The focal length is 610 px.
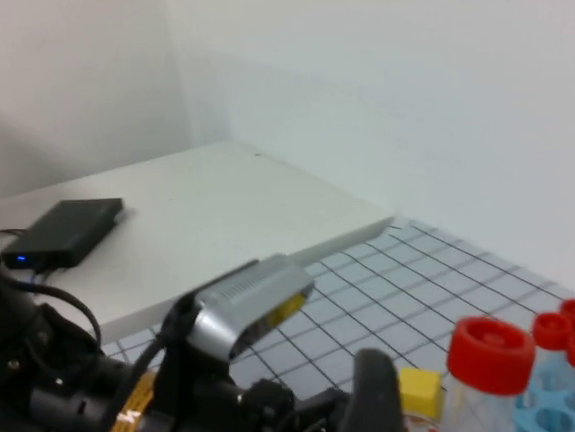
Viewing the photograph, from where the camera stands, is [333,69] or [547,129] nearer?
[547,129]

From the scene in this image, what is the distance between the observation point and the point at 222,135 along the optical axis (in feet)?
4.678

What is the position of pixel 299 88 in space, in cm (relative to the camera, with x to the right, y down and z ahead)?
(2.1, -22.0, 106.1)

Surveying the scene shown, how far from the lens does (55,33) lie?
4.397 ft

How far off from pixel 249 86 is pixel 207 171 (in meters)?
0.191

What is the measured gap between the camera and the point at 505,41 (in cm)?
65.3

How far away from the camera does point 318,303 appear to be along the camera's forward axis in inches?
27.58

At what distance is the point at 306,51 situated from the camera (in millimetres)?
1001

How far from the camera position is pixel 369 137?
0.924 m

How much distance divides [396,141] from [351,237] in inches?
6.13

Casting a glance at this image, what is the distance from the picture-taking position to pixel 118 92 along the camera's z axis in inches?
57.81

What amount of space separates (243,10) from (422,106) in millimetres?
496

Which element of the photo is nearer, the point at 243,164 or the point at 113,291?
the point at 113,291

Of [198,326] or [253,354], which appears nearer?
[198,326]

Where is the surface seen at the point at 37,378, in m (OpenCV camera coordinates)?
(-0.133, 0.087, 0.328)

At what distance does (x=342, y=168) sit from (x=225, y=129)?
45.7cm

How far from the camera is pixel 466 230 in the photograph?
79.5 cm
